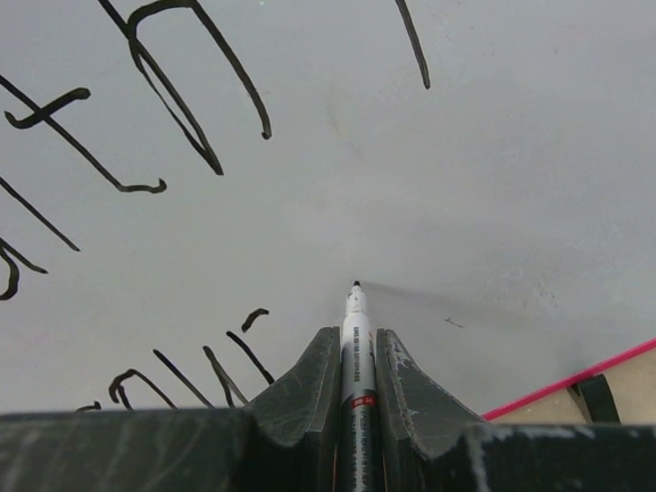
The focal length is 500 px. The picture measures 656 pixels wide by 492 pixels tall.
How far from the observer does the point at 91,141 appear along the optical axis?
17.4 cm

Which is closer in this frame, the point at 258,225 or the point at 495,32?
the point at 495,32

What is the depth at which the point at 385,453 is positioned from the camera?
0.086 metres

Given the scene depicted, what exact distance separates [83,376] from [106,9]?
0.504 ft

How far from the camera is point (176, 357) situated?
8.75 inches

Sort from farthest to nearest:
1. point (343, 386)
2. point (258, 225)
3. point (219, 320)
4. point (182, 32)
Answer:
point (219, 320) → point (258, 225) → point (182, 32) → point (343, 386)

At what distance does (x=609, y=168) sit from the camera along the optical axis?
183 millimetres

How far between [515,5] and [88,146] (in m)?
0.149

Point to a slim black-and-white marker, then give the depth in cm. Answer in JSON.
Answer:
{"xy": [358, 369], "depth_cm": 11.8}

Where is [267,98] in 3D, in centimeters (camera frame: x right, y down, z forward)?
(-2.0, -4.9, 16.8)

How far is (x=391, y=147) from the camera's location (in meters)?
0.177

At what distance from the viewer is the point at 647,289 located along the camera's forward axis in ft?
0.691

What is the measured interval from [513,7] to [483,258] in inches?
3.71

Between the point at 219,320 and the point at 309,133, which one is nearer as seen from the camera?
the point at 309,133

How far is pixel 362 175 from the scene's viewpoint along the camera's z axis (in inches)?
7.18

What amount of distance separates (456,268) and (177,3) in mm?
138

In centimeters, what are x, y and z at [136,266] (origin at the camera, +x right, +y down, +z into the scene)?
(-7.4, 0.8, 19.9)

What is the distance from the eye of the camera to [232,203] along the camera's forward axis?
0.187 metres
